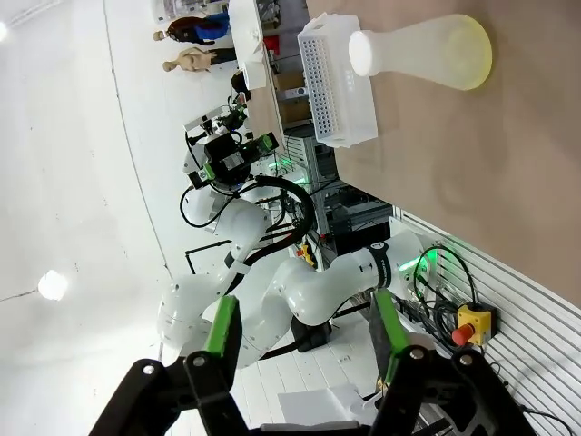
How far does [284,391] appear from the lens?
2735 millimetres

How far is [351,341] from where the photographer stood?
3.25m

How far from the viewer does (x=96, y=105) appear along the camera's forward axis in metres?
3.62

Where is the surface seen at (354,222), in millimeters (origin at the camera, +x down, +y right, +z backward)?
(-9, 402, -2119)

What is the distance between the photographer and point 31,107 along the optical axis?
127.99 inches

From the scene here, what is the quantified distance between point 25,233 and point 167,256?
2.25 meters

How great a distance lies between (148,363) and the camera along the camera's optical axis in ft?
0.33

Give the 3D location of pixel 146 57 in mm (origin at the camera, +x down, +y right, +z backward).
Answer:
(-2197, -1936, -3689)

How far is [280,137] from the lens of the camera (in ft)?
5.39

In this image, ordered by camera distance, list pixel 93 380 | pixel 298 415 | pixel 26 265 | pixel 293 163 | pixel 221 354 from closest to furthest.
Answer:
pixel 221 354
pixel 298 415
pixel 293 163
pixel 93 380
pixel 26 265

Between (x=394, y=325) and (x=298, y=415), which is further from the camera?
(x=298, y=415)

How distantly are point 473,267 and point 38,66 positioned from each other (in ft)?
16.70

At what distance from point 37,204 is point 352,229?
4.25m

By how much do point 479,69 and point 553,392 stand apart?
596 mm

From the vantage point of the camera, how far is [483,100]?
360mm

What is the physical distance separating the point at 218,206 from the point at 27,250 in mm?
4835

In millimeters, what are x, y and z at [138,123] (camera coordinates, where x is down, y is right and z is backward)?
(-1321, -2048, -3917)

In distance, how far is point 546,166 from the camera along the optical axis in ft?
0.96

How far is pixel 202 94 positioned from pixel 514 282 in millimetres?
4351

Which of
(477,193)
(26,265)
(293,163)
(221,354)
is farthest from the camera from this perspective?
(26,265)

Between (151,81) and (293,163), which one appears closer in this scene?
(293,163)

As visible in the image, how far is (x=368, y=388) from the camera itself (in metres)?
2.65

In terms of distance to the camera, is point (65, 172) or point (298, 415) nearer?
point (298, 415)
